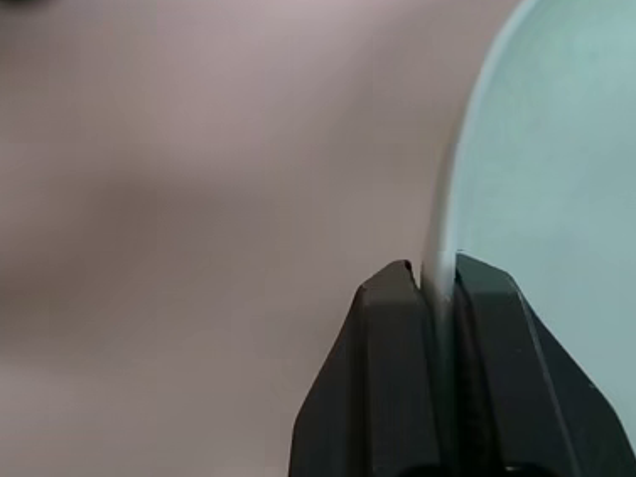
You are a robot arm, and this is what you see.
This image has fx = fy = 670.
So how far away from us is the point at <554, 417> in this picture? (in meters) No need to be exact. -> 0.06 m
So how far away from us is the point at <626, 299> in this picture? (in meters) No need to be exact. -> 0.13 m
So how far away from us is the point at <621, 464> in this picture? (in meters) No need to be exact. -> 0.06 m
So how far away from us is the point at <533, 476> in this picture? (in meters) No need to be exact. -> 0.06 m
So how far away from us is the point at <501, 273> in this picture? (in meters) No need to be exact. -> 0.08 m
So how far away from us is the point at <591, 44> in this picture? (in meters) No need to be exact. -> 0.13 m
